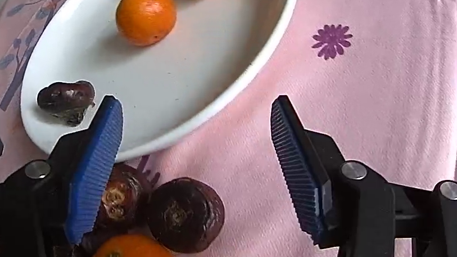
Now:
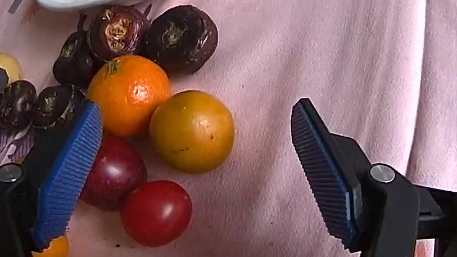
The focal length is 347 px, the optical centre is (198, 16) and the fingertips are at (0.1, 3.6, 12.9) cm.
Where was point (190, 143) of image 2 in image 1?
out of view
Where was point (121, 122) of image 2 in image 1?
out of view
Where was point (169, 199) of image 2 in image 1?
out of view
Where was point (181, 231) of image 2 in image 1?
out of view
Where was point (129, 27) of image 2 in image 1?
[127, 193]
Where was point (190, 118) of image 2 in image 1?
out of view
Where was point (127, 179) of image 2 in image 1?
out of view
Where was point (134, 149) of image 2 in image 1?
out of view
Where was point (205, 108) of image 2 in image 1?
out of view
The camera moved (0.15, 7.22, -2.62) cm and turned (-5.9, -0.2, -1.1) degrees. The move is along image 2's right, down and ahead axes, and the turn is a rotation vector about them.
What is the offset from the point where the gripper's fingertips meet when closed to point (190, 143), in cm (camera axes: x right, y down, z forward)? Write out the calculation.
In image 1: out of view, so can't triangulate
Depth ~ 13.1 cm
Right of the camera ~ -0.3 cm
Down from the camera ~ 5.0 cm
From the fingertips = (right, down, depth) - fingertips = (-0.3, 5.0, 13.1) - (0.1, 3.6, 12.9) = (-0.4, 1.4, 0.2) cm
If I closed now, would that point be between the fingertips? maybe
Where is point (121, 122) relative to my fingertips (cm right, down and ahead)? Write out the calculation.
In image 1: out of view, so can't triangulate
Depth ~ 15.8 cm
Right of the camera ~ -3.7 cm
Down from the camera ~ 5.1 cm
From the fingertips = (right, down, depth) - fingertips = (-3.7, 5.1, 15.8) - (0.1, 3.6, 12.9) = (-3.8, 1.5, 2.9) cm
If I closed now, would that point be between the fingertips? no
